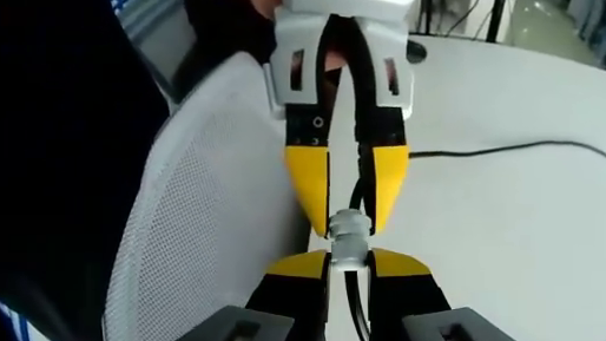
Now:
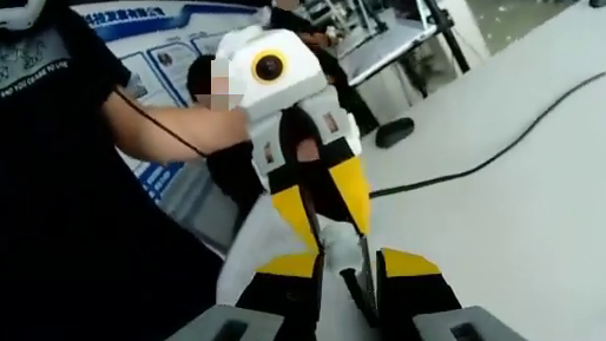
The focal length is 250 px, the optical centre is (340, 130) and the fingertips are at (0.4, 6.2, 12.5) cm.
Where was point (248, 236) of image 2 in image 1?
[206, 96]
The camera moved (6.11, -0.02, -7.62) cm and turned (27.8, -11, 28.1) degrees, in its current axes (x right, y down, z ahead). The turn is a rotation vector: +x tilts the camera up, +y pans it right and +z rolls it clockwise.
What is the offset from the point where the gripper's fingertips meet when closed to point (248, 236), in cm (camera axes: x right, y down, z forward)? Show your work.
Match in image 1: (206, 96)
Lens distortion: too large to triangulate
Depth ≈ 30.7 cm
Right of the camera ≈ -12.7 cm
Down from the camera ≈ 14.7 cm
Offset = (right, down, depth) - fingertips = (-12.7, 14.7, 30.7) - (0.4, 6.2, 12.5) = (-13.1, 8.5, 18.2) cm
Would the fingertips close on that exact spot? no
